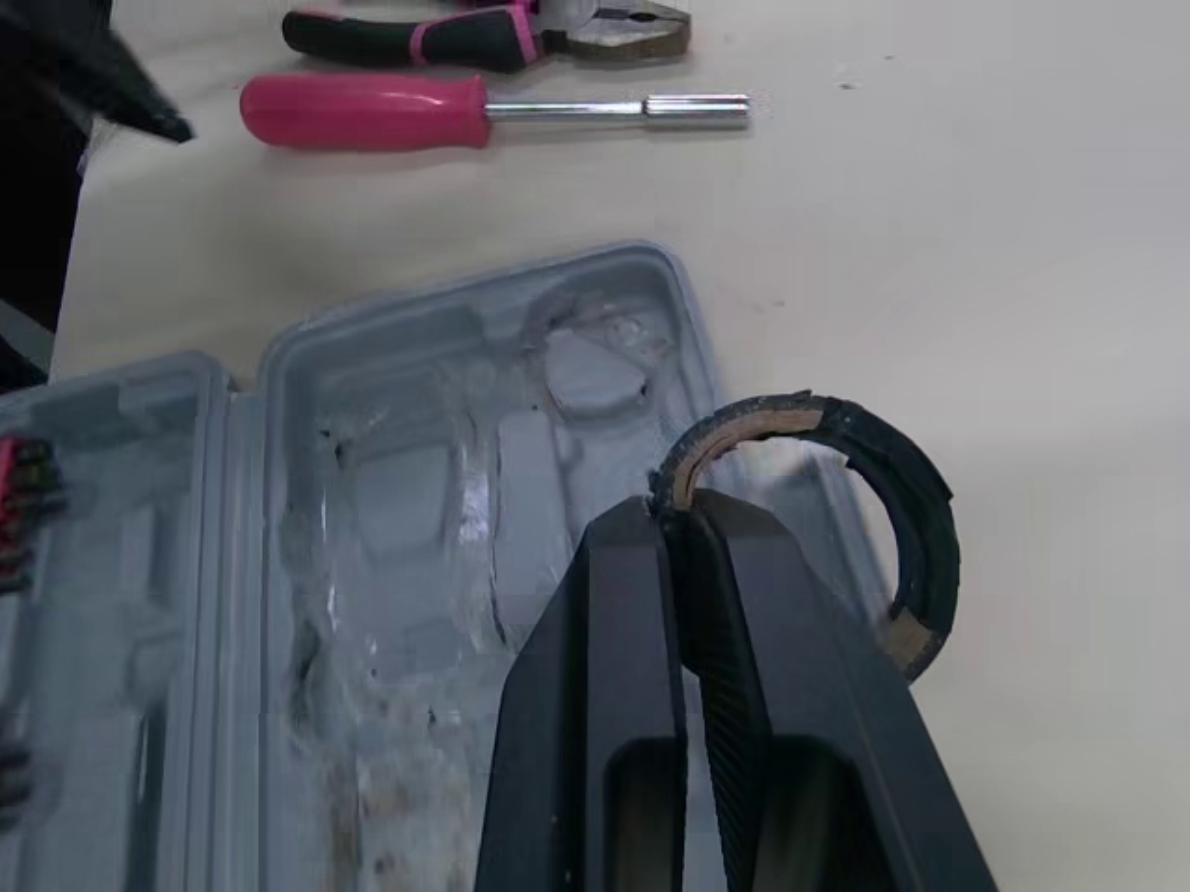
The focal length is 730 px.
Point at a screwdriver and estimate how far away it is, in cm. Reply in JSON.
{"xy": [357, 112], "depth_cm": 24.9}
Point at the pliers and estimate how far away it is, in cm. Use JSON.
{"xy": [506, 38], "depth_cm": 25.9}
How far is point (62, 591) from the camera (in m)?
0.202
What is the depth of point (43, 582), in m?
0.203
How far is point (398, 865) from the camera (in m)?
0.156
